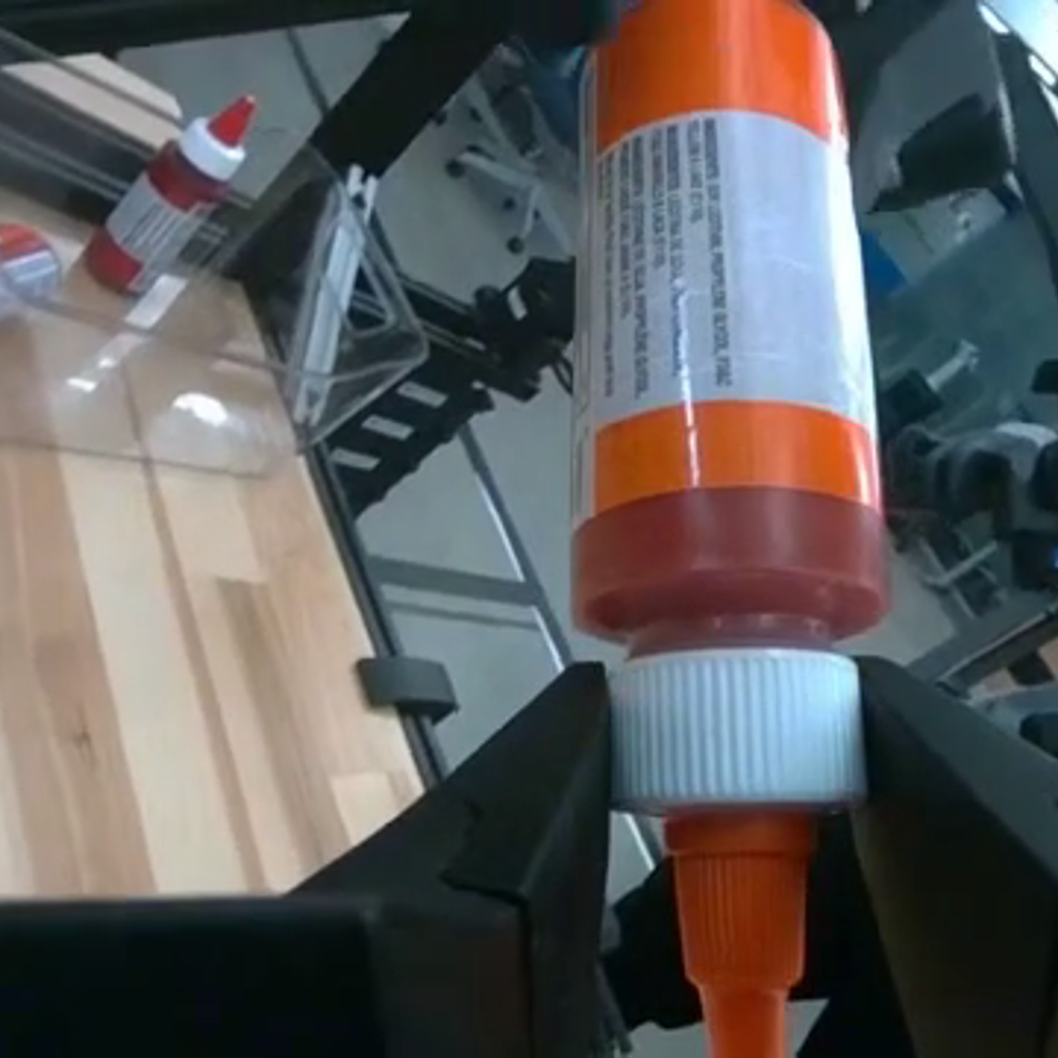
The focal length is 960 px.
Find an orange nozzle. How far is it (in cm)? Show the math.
Location: (745, 850)
Endpoints: (683, 934), (803, 934)
Size in pixels = 803 - 683 = 120 px
True size ≈ 1.2 cm
Distance from the camera = focal length · true size / size in pixels = 960 · 1.2 / 120 = 9.6 cm
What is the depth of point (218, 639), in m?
0.413
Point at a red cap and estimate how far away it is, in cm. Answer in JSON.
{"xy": [227, 121], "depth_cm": 46.8}
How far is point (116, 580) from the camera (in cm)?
38.9
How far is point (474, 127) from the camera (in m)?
4.307
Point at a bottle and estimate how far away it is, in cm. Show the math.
Location: (177, 192)
Endpoints: (106, 283), (250, 97)
Size in pixels = √((250 - 106)² + (283 - 97)²) = 235 px
True size ≈ 12.2 cm
Distance from the camera = focal length · true size / size in pixels = 960 · 12.2 / 235 = 49.8 cm
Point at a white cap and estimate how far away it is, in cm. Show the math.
Location: (739, 733)
Endpoints: (735, 649), (740, 802)
Size in pixels = √((740 - 735)² + (802 - 649)²) = 153 px
True size ≈ 1.4 cm
Distance from the camera = focal length · true size / size in pixels = 960 · 1.4 / 153 = 8.8 cm
